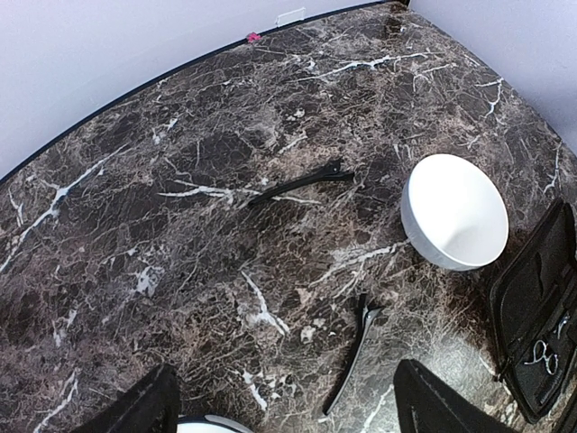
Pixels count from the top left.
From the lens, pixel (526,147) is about 394 millimetres away.
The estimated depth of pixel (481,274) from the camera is 299 millimetres.
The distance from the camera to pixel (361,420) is 233 millimetres.
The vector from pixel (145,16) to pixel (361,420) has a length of 517 millimetres.
